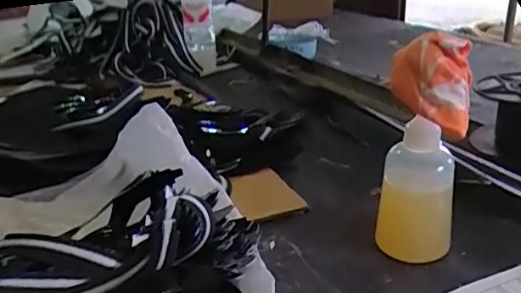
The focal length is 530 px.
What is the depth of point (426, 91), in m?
0.373
